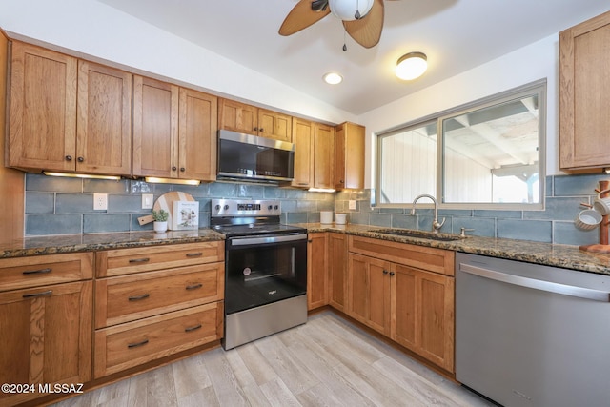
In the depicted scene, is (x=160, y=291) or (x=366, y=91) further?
(x=366, y=91)

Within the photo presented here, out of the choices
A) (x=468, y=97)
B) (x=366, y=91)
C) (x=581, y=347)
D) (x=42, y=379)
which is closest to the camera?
(x=581, y=347)

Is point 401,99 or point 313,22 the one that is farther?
point 401,99

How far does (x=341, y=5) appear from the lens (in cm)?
108

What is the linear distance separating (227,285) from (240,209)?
2.82ft

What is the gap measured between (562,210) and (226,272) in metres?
2.42

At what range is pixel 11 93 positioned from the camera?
4.59 ft

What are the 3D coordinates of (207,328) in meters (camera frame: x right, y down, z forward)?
(-0.75, 0.96, 1.78)

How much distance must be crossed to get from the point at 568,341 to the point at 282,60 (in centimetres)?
258

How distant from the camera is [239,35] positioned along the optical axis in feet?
5.82

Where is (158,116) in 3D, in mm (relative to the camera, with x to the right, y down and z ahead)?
(-1168, -693, 1853)

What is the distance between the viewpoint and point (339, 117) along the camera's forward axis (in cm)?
293

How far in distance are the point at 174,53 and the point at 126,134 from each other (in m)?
0.74

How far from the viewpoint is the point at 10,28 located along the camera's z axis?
1345 millimetres

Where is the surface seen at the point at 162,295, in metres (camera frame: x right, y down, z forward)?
(-0.99, 0.64, 1.61)

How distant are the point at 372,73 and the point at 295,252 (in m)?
1.81

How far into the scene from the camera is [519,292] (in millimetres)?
1235

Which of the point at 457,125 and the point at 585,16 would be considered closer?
the point at 585,16

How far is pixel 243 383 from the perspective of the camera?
1.51 metres

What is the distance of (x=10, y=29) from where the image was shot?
52.9 inches

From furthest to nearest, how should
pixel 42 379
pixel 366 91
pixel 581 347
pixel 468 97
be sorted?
pixel 366 91, pixel 468 97, pixel 42 379, pixel 581 347

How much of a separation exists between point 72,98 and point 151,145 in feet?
1.65

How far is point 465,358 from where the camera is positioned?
1.44m
